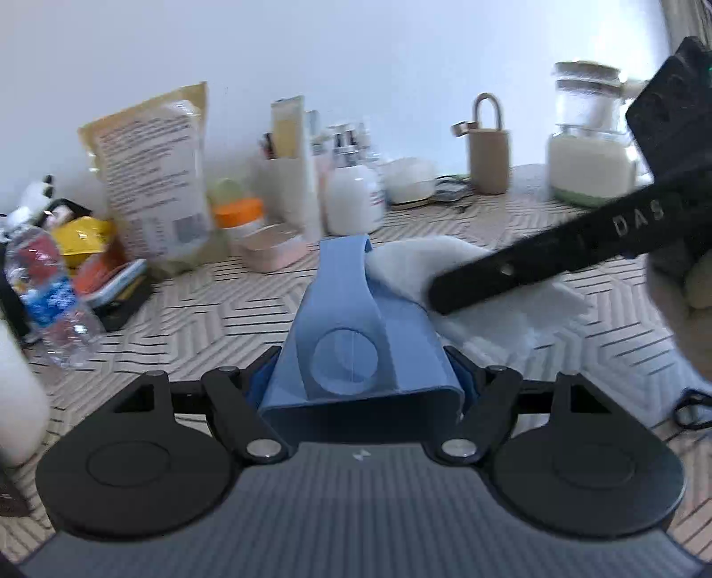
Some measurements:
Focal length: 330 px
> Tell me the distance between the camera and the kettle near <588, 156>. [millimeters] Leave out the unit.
362
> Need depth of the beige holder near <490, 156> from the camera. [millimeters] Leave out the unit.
465
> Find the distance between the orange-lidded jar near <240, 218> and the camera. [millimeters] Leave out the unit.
376
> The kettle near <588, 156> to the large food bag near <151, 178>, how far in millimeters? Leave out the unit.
560
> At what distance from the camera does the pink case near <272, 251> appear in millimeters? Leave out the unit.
334
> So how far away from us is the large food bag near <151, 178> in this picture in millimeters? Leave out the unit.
314
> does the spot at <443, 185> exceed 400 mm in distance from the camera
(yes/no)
yes
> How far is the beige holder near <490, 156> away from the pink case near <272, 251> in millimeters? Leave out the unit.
359
